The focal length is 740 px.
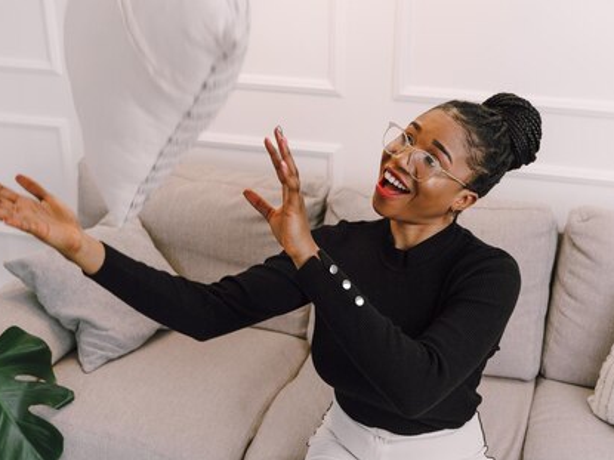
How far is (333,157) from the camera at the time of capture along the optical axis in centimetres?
229

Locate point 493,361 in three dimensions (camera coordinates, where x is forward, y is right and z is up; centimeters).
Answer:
(189, 48, -34)

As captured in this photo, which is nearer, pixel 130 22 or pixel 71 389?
pixel 130 22

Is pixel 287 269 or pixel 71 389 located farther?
pixel 71 389

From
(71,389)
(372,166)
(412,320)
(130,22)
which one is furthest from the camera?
(372,166)

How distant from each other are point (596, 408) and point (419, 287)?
2.09 ft

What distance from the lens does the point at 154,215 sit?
2.16m

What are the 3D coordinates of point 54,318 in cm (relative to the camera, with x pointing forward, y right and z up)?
(195, -65, -23)

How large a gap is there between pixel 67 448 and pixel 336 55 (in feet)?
4.21

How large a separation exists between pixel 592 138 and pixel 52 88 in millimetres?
1761

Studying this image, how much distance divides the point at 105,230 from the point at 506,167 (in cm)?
117

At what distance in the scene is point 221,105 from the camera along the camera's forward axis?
69 cm

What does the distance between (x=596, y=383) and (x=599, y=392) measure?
0.06m

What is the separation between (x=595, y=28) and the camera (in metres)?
1.93

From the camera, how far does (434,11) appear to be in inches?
81.2

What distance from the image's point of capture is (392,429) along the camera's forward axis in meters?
1.39

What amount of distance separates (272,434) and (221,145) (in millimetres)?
1081

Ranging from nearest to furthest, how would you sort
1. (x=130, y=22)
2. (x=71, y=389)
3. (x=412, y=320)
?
(x=130, y=22) < (x=412, y=320) < (x=71, y=389)

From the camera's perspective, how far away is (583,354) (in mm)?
1837

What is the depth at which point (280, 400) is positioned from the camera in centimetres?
178

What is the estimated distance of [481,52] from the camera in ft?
6.75

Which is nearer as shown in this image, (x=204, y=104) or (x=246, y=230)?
(x=204, y=104)

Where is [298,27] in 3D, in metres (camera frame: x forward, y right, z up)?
(2.22, -0.03, 0.60)
